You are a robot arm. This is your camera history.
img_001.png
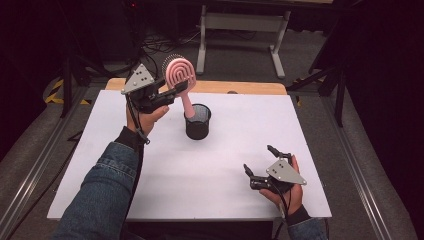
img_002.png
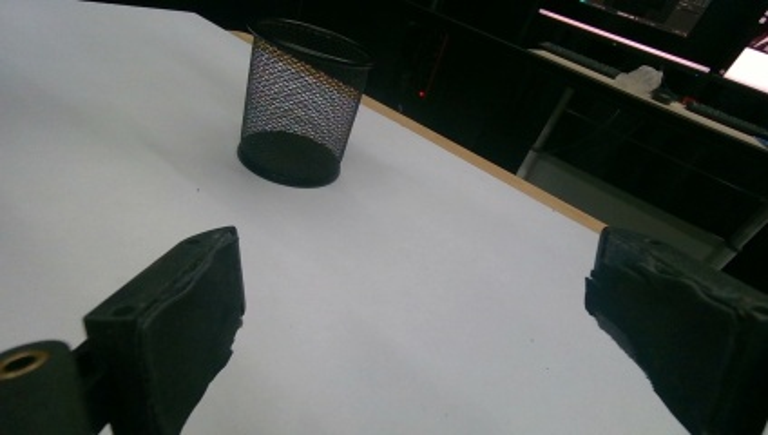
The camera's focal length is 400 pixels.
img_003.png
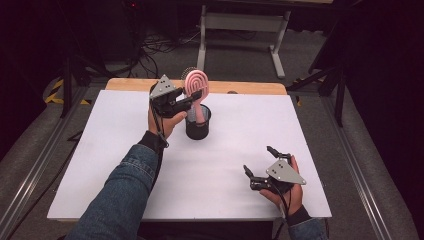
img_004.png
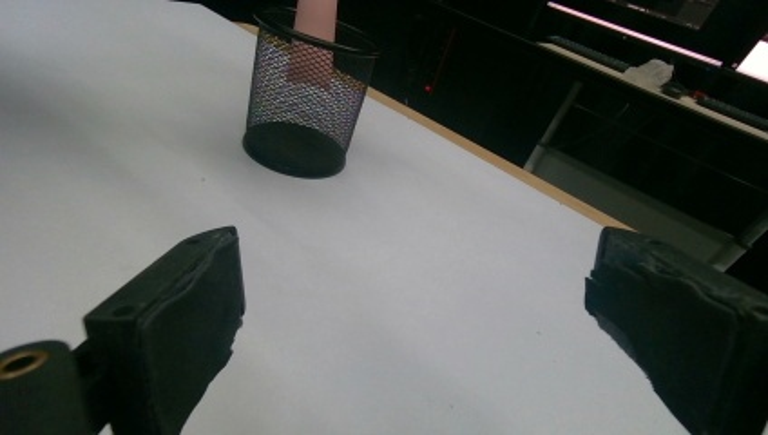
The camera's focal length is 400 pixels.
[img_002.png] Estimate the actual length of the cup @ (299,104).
~127 millimetres
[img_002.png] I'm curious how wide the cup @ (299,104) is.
~77 millimetres
